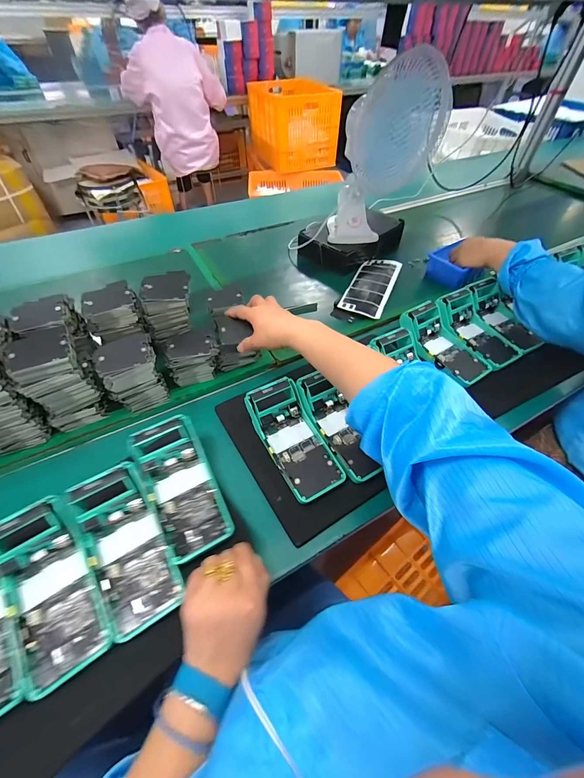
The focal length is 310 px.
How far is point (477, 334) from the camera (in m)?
0.557
